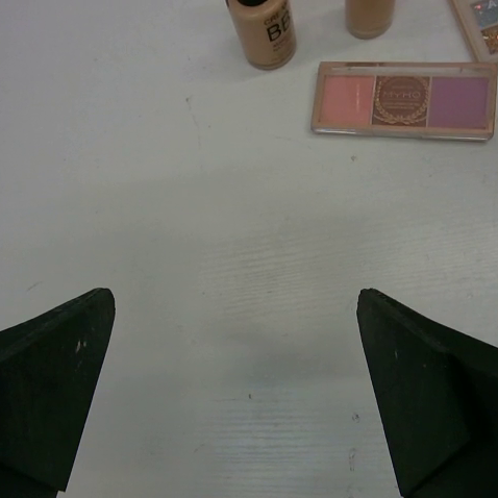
To widen the gap between the pink-and-lilac palette and the tan bottle @ x=264, y=30 by moving only the pink-and-lilac palette, should it be shoved right or left in the image?
1: left
2: right
=> 2
If the tan bottle @ x=264, y=30 were nudged slightly to the right from the camera's view, would the tan bottle @ x=264, y=30 and the pink-and-lilac palette end up further apart or closer together?
1: closer together
2: further apart
=> 1
